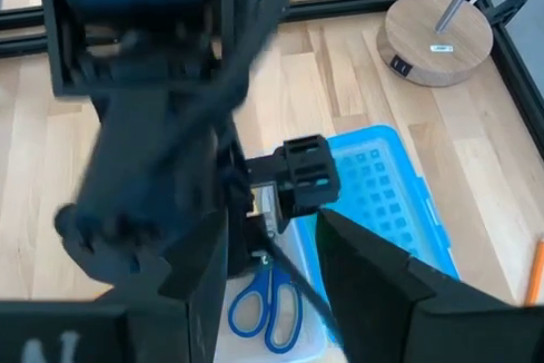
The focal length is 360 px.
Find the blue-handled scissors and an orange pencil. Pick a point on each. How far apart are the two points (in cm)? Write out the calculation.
Blue-handled scissors: at (273, 278), depth ≈ 38.5 cm
Orange pencil: at (542, 245), depth ≈ 39.3 cm
Difference across the image ≈ 30.3 cm
Depth difference = 39.3 − 38.5 = 0.8 cm
Distance = √(difference across the image² + depth difference²) = √(30.3² + 0.8²) = 30.3 cm
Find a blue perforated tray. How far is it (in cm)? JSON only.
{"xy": [384, 199], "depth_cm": 40.9}
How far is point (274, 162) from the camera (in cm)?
26.8
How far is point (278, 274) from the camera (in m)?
0.386
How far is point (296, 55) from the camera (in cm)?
51.3
